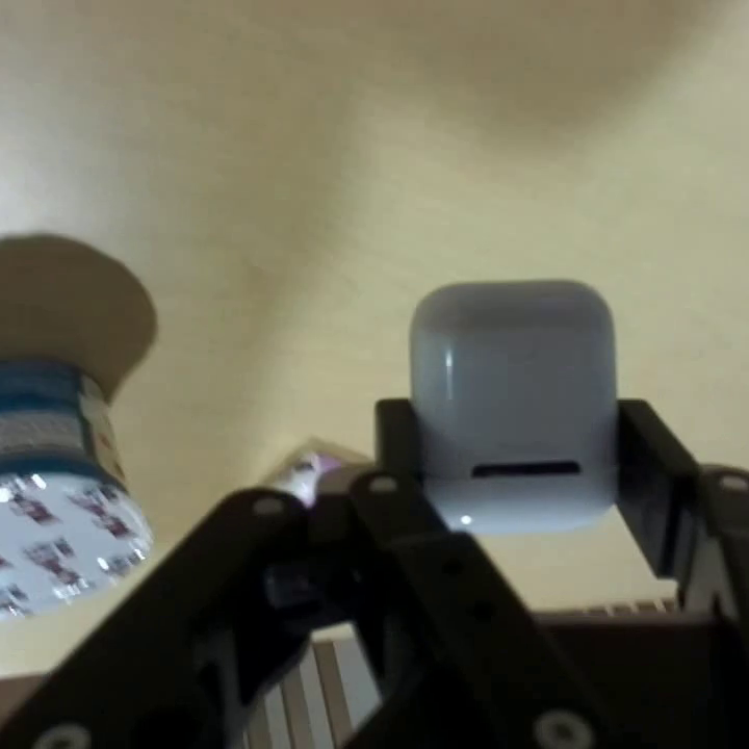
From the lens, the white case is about 15.5 cm away.
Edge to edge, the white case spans 4.2 cm.
